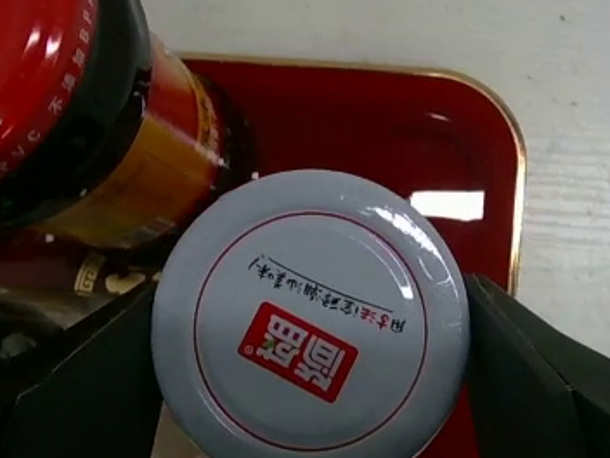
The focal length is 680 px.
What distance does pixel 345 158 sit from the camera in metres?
0.232

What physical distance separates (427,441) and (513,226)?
0.318ft

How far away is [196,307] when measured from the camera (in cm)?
13.2

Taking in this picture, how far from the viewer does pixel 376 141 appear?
0.758ft

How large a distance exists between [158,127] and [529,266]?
0.428 feet

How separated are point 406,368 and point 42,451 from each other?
63 millimetres

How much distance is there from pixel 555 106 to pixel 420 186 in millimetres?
54

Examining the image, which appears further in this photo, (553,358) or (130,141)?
(130,141)

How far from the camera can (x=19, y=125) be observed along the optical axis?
0.106 metres

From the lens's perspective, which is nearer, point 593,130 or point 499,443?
point 499,443

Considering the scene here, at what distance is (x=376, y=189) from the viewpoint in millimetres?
130

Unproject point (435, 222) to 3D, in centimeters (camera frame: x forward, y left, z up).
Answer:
(22.4, -4.3, 0.2)

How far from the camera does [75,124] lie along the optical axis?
0.388 ft

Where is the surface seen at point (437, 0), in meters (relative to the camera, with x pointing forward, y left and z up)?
(0.238, -0.047, 0.081)

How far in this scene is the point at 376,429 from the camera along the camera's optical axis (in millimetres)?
124

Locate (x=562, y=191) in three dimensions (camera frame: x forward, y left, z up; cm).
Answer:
(22.1, -8.5, 1.2)

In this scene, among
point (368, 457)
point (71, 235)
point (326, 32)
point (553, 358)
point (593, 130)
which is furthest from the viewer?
point (326, 32)

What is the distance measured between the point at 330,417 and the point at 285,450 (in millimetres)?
10

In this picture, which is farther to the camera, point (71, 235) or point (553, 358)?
point (71, 235)

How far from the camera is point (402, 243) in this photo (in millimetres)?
126

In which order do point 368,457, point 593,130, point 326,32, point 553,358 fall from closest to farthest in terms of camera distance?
point 553,358, point 368,457, point 593,130, point 326,32

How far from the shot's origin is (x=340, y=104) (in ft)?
0.761

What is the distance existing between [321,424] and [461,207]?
11.7 cm
